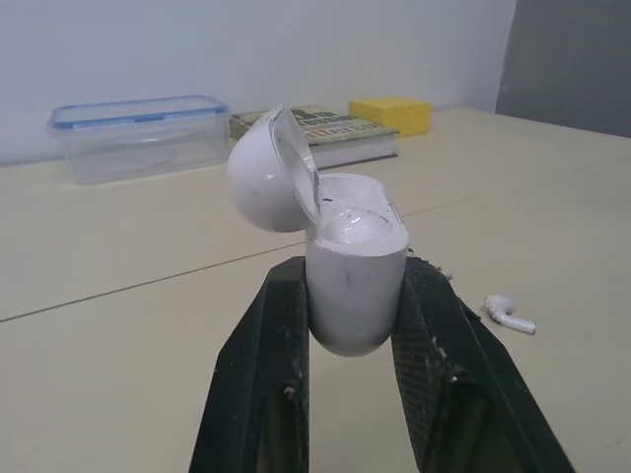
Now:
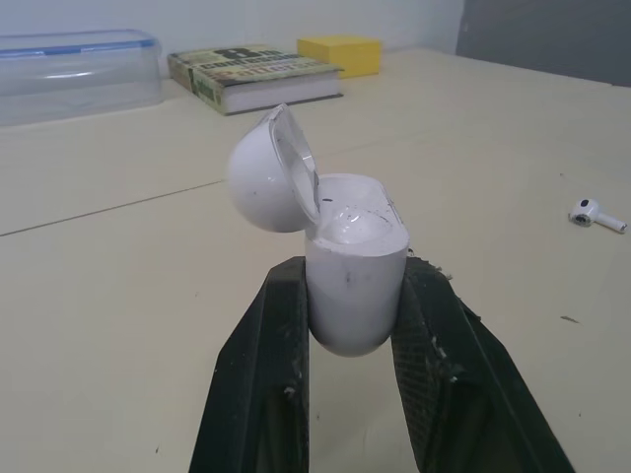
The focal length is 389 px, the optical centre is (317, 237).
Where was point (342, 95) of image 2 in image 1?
[397, 155]
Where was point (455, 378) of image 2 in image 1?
on the gripper
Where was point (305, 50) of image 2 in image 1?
[356, 112]
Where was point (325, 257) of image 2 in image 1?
moved
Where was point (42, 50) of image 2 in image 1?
[131, 118]
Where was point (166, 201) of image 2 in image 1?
[246, 259]
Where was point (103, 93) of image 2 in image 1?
[177, 153]
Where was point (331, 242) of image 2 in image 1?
moved
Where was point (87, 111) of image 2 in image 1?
[162, 170]
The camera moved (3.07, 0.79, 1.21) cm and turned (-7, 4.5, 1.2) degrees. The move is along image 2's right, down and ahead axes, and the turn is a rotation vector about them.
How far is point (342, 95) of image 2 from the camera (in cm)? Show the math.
Same point in image 1: (397, 155)
Lens distortion: small
With the camera's turn undone = (397, 155) rotated by (7, -4.5, -1.2) degrees = (365, 104)
Disparity in x = 365 - 342 = 23 px
Pixels from centre = 365 - 317 = 48 px
Depth = (focal length * move right - pixels from centre * move ahead) / disparity = (389 * 3.07 - 48 * 1.21) / 23 = (1194.23 - 58.08) / 23 = 1136.15 / 23 = 49.4 cm
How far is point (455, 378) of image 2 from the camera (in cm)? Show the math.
Same point in image 1: it moves with the camera, so can't triangulate
Depth ~ 6.0 cm
